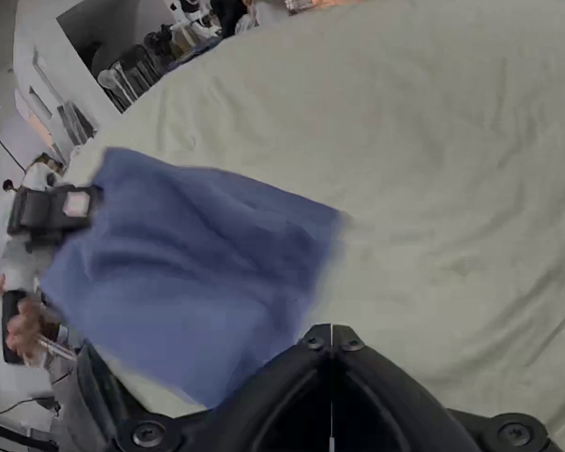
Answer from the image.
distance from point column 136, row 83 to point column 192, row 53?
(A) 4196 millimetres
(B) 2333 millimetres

A

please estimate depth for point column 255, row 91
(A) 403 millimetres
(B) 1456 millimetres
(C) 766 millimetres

A

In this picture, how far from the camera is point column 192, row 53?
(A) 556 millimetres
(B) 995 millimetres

B

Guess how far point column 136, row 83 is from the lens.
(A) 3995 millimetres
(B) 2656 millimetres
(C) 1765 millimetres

A

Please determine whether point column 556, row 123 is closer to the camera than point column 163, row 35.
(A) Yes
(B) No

A

